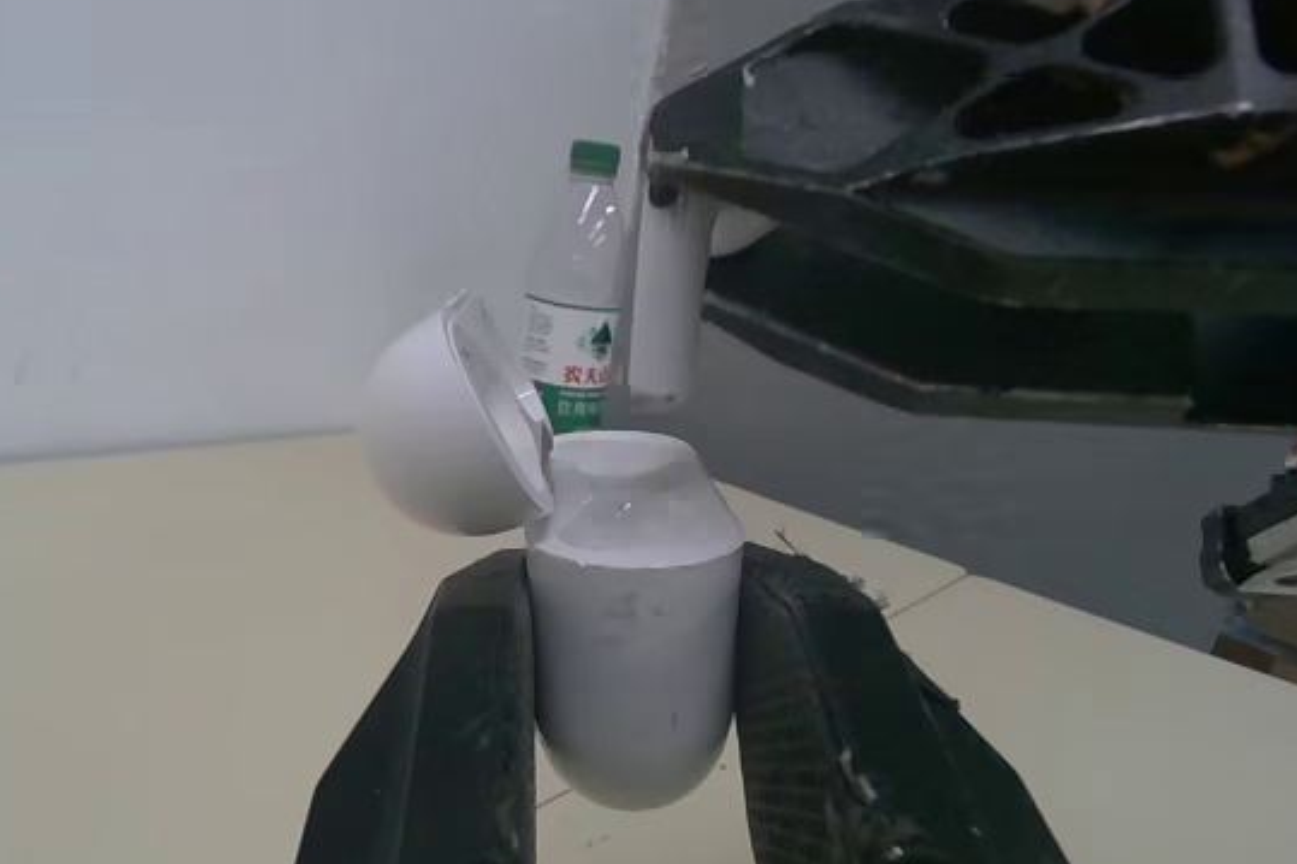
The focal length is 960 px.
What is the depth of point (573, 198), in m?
0.61
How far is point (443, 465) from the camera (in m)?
0.09
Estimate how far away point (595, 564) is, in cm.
8.2
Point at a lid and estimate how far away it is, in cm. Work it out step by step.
Position in the image: (453, 422)
Edge pixels: (397, 337), (513, 528)
Apparent size = √((513 - 397)² + (528 - 337)²) = 223 px
Real size ≈ 2.0 cm
Distance from the camera = focal length × real size / apparent size = 960 × 2.0 / 223 = 8.6 cm
